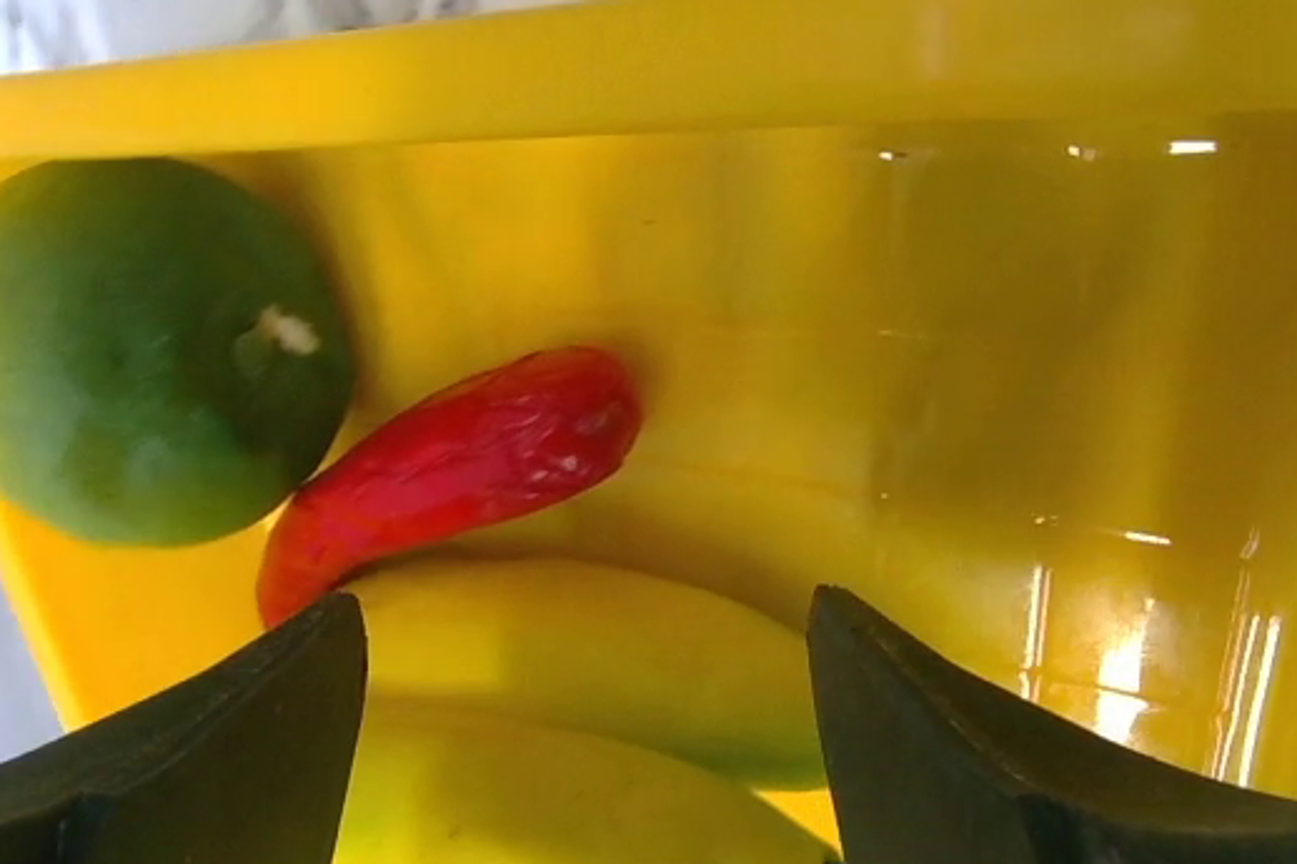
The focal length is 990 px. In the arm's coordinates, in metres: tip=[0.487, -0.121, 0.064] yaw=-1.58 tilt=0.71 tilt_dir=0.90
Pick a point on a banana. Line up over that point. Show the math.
Banana: pixel (487, 825)
Spot straight below the gripper: (712, 513)
Gap right in the picture ~ -0.006 m
Gap up in the picture ~ -0.030 m
Picture right, in the arm's axes = (cos(yaw), sin(yaw)) = (cos(-1.58), sin(-1.58)) = (-0.009, -1.000)
Picture up, in the arm's axes = (-sin(yaw), cos(yaw)) = (1.000, -0.009)
Move = gap right * picture right + gap up * picture up = -0.006 * (-0.009, -1.000) + (-0.030) * (1.000, -0.009) = (-0.030, 0.006) m
Target = tip + move = (0.487, -0.121) + (-0.030, 0.006) = (0.457, -0.115) m
Distance to move = sqrt((-0.030)**2 + 0.006**2) = 0.031 m
Lined up to begin with (within 0.02 m)? 0.031 >= 0.02, so no
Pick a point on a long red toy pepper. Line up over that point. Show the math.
Long red toy pepper: pixel (522, 437)
Spot straight below the gripper: (712, 513)
Gap right in the picture ~ -0.021 m
Gap up in the picture ~ 0.020 m
Picture right, in the arm's axes = (cos(yaw), sin(yaw)) = (cos(-1.58), sin(-1.58)) = (-0.009, -1.000)
Picture up, in the arm's axes = (-sin(yaw), cos(yaw)) = (1.000, -0.009)
Move = gap right * picture right + gap up * picture up = -0.021 * (-0.009, -1.000) + 0.020 * (1.000, -0.009) = (0.020, 0.021) m
Target = tip + move = (0.487, -0.121) + (0.020, 0.021) = (0.507, -0.100) m
Distance to move = sqrt(0.020**2 + 0.021**2) = 0.029 m
Lined up to begin with (within 0.02 m)? 0.029 >= 0.02, so no
